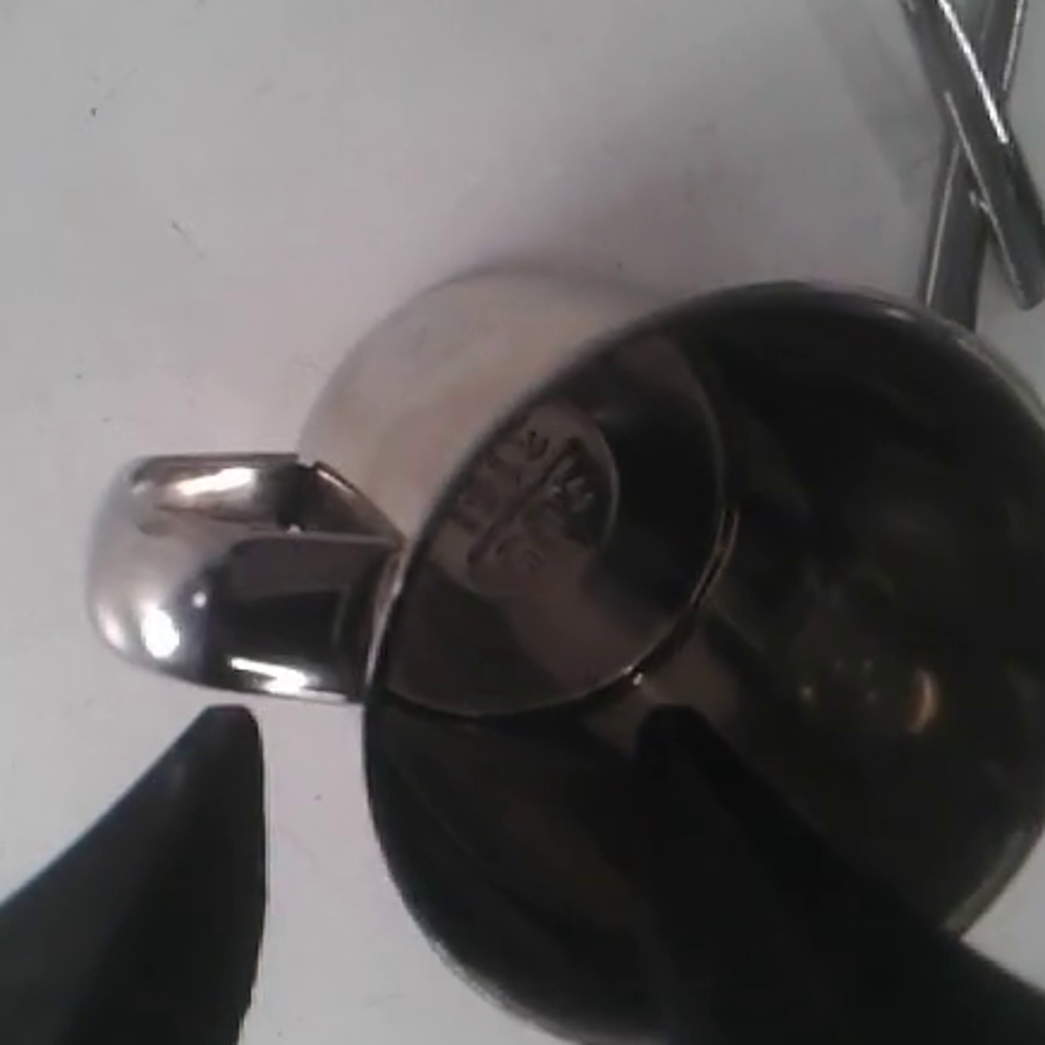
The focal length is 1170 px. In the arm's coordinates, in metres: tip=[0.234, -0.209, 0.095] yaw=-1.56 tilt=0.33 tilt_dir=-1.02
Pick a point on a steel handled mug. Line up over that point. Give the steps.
Steel handled mug: at (783, 508)
Where the gripper would land: (309, 583)
Error right in the image ≈ 0.062 m
Error up in the image ≈ 0.017 m
Image right, in the arm's axes = (cos(yaw), sin(yaw)) = (cos(-1.56), sin(-1.56)) = (0.011, -1.000)
Image up, in the arm's axes = (-sin(yaw), cos(yaw)) = (1.000, 0.011)
Move = error right · image right + error up · image up = 0.062 · (0.011, -1.000) + 0.017 · (1.000, 0.011) = (0.018, -0.062) m
New position = tip + move = (0.234, -0.209) + (0.018, -0.062) = (0.252, -0.271) m
Length of the move = √(0.018² + (-0.062)²) = 0.065 m
Lined up already (within 0.02 m)? 0.065 ≥ 0.02, so no
